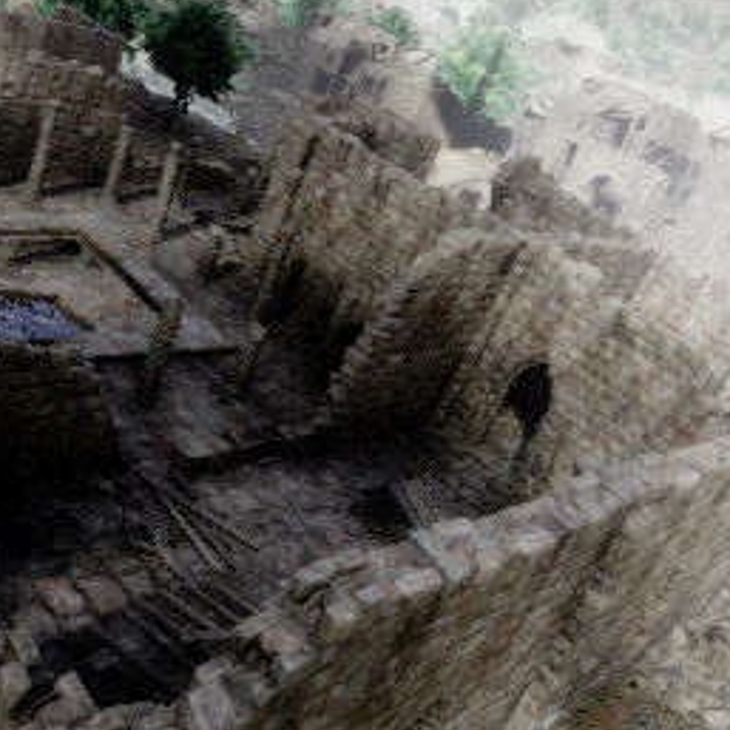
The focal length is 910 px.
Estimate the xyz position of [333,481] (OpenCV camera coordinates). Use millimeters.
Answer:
(-930, 3203, 25285)

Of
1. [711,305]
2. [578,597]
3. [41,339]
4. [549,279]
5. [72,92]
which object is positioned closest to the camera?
[578,597]

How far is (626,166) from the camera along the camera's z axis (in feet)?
257

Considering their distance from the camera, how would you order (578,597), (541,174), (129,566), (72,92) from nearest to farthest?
(578,597) → (129,566) → (72,92) → (541,174)

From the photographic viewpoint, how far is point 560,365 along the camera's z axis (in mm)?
27314

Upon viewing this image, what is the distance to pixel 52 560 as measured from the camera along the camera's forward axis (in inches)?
724

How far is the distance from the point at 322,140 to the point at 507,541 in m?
23.3

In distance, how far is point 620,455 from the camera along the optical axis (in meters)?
26.3

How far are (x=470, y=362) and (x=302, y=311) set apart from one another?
26.2 ft

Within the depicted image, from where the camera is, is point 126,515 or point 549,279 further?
point 549,279

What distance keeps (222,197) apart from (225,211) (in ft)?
13.2

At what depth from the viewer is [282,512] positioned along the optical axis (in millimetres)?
23004

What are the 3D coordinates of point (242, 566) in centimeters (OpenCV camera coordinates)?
(-282, 455, 2056)

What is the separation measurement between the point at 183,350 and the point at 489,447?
1059cm

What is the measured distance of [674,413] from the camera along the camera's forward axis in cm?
2519

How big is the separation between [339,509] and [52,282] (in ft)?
43.3

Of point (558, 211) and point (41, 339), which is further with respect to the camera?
point (558, 211)

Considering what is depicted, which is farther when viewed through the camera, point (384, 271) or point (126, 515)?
point (384, 271)

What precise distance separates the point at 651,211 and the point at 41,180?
58282 millimetres

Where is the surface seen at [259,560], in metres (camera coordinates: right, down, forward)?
(-2.48, 4.50, 20.96)

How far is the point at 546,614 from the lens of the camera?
14.7 meters

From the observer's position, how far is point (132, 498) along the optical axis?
20723 mm

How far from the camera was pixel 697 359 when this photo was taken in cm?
2518
